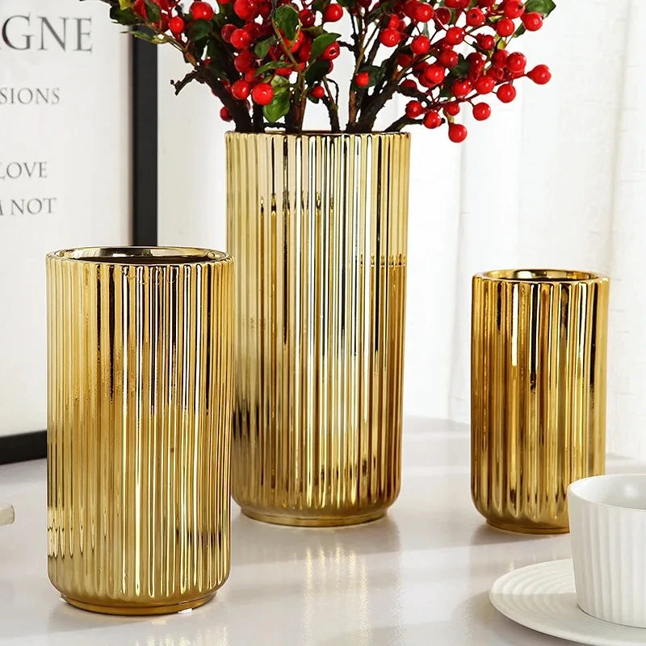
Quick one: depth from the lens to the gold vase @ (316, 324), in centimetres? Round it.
Roughly 114 centimetres
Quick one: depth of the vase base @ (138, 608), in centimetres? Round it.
Roughly 99 centimetres
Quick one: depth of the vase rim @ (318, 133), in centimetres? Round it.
Roughly 112 centimetres
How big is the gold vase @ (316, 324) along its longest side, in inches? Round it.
Roughly 10 inches
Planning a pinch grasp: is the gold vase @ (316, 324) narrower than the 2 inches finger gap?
Nope
